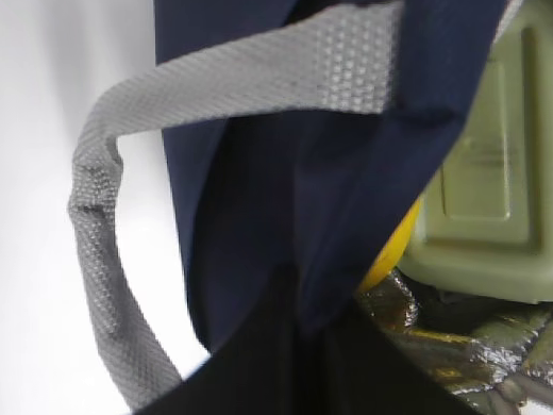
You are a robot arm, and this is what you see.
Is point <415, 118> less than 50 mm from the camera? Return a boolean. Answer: false
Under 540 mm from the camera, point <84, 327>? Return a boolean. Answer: true
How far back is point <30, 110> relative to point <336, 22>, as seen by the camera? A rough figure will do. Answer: around 174 mm
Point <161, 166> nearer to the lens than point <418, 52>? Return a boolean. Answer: false
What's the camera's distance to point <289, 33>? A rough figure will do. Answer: around 90 mm
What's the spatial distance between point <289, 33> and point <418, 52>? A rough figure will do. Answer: around 22 mm
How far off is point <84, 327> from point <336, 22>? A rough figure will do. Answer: around 242 mm
